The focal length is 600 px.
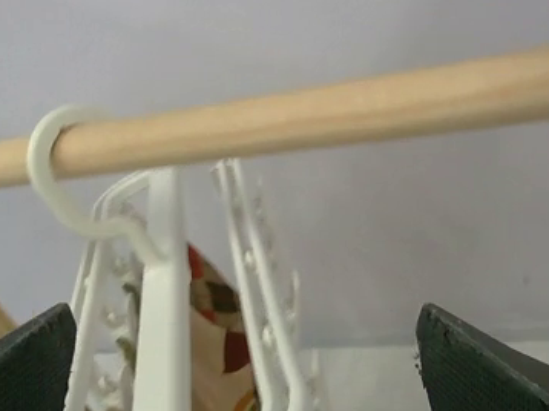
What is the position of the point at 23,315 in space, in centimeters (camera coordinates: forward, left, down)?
(102.8, 44.1, 19.3)

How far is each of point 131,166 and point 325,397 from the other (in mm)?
602

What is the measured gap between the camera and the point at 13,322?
0.523 metres

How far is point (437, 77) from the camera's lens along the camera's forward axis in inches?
9.28

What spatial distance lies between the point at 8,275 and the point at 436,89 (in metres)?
0.899

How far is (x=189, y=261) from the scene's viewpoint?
1.219 ft

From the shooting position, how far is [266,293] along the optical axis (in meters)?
0.295

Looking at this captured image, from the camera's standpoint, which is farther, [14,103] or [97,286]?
[14,103]

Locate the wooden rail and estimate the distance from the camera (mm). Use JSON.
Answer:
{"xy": [376, 114], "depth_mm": 242}

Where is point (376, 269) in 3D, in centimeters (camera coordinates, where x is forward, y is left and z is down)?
(79.4, -13.4, 8.4)

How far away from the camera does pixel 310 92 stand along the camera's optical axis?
10.10 inches

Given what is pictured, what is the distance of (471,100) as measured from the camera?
0.749 feet

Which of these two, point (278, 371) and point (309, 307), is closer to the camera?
point (278, 371)

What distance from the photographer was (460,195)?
2.278ft

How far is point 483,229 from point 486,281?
89mm

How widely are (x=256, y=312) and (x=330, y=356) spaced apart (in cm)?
61.5

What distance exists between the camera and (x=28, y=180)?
318 millimetres

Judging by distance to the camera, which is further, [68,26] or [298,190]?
[298,190]
